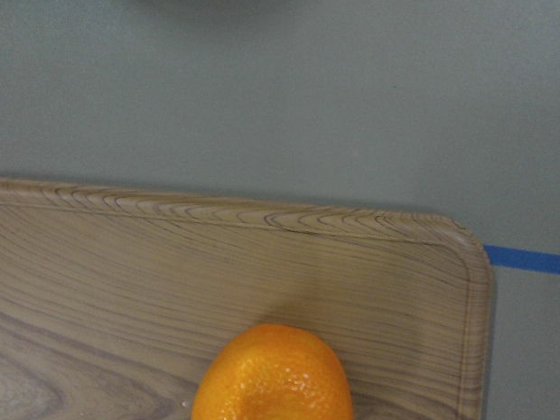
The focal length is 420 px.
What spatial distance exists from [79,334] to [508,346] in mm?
227

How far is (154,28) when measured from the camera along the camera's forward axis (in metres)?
0.236

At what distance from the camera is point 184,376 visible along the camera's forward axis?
0.217 m

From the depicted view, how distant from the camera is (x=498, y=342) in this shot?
220mm

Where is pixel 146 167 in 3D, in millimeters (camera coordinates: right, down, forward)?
(-74, -24, 235)

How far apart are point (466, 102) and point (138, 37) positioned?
0.183m

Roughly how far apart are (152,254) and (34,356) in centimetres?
8.6

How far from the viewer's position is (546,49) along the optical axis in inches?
8.60

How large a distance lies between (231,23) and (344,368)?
0.193 meters

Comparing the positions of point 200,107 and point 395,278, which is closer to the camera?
point 395,278

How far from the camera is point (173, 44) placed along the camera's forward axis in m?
0.235

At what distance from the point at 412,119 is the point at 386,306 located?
0.325 feet

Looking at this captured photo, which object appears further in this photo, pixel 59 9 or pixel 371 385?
pixel 59 9

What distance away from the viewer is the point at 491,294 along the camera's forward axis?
0.721 ft

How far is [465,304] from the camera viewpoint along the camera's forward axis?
208 mm

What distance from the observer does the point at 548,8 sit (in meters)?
0.218

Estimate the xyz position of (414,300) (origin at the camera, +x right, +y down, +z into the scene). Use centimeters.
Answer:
(6.7, 4.5, 20.9)

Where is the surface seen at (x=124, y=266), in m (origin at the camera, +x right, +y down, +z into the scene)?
(-0.082, 0.030, 0.222)

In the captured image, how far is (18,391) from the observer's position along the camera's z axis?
226 mm

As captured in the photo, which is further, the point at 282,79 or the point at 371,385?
the point at 282,79

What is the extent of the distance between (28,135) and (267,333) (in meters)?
0.178
